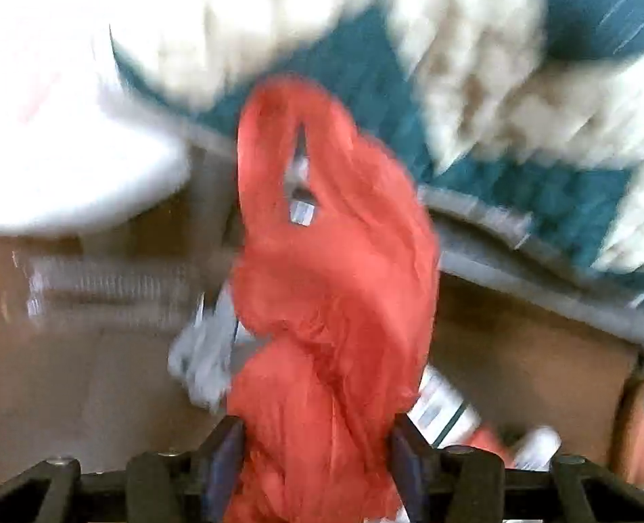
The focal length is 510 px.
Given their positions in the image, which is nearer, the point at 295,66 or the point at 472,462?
the point at 472,462

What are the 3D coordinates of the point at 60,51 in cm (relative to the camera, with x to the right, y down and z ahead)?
(-17.7, -14.7, 29.0)

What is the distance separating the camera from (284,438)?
0.126 m

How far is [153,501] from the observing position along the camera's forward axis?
75 millimetres

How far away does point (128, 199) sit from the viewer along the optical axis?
0.938 ft

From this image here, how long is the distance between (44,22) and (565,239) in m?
0.375

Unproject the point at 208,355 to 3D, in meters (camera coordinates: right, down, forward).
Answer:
(-0.100, 0.082, 0.430)

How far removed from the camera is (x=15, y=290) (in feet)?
1.300

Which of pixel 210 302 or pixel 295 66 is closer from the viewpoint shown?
pixel 295 66

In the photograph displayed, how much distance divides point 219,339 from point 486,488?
0.373 metres

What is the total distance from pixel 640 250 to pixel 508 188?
9.3 centimetres

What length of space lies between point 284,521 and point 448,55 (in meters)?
0.158

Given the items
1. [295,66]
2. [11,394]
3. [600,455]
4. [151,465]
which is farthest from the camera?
[600,455]

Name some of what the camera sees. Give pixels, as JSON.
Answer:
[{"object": "crumpled orange-red plastic bag", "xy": [335, 289]}, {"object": "clear plastic tray", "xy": [105, 289]}]

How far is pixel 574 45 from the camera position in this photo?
0.150 m

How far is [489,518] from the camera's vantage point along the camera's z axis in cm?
7.0

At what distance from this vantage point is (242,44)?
6.74 inches

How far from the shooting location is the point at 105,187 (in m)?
0.279
